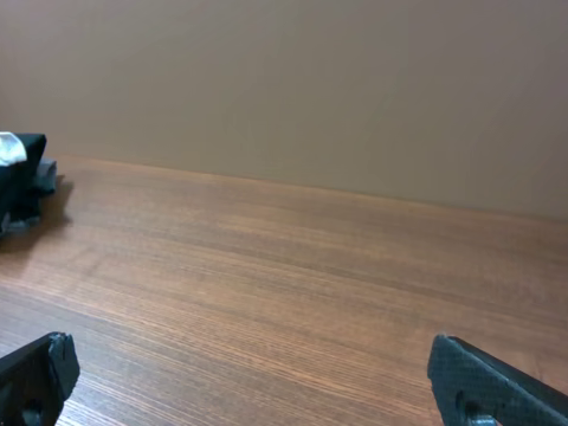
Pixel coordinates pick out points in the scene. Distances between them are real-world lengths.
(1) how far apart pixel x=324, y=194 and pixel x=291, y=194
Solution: about 2.1 inches
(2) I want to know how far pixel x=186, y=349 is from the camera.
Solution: about 12.8 inches
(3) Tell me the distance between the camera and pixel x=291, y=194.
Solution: about 24.3 inches
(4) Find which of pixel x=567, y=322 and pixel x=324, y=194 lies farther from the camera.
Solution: pixel x=324, y=194
